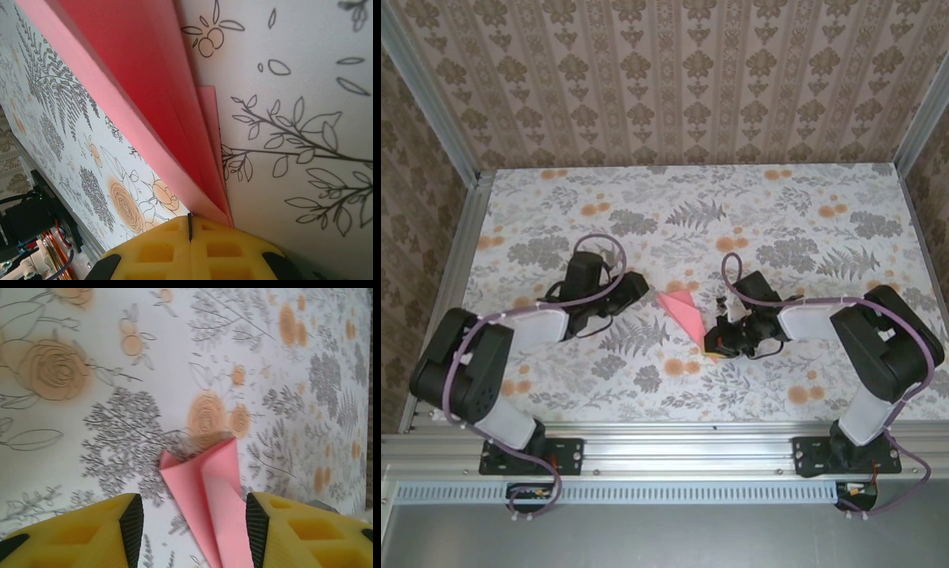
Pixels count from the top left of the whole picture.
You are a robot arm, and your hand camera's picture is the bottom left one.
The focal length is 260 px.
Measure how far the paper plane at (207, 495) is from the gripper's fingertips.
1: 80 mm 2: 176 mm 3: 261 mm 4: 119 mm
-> 1
